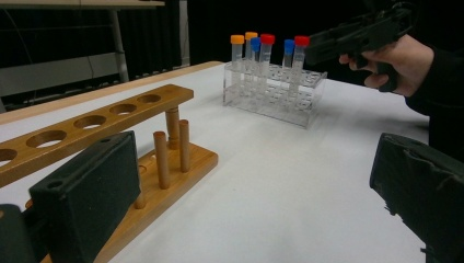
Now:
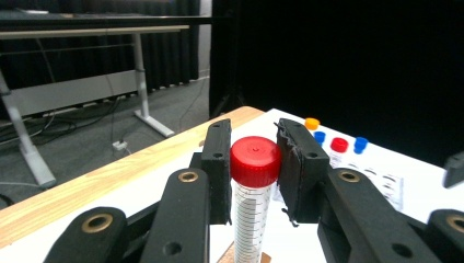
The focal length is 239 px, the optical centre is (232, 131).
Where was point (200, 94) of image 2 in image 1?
hidden
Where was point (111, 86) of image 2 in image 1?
[91, 68]
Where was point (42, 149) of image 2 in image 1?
hidden
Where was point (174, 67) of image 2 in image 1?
[156, 53]
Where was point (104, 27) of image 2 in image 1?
out of view
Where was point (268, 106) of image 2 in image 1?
hidden
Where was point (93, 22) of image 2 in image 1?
out of view
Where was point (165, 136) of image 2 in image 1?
hidden
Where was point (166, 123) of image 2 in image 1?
hidden
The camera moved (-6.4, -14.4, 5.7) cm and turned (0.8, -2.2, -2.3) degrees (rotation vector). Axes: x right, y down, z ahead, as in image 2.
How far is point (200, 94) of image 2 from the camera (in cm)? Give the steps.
Same point in image 1: hidden, so can't triangulate
Depth ≈ 242.9 cm
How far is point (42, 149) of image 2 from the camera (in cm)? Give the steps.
Same point in image 1: hidden, so can't triangulate
Depth ≈ 145.9 cm
